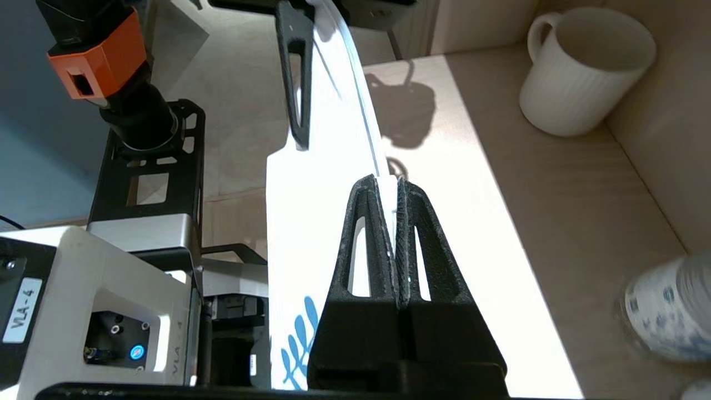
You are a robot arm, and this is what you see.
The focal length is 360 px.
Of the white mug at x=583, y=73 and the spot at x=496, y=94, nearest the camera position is the white mug at x=583, y=73.
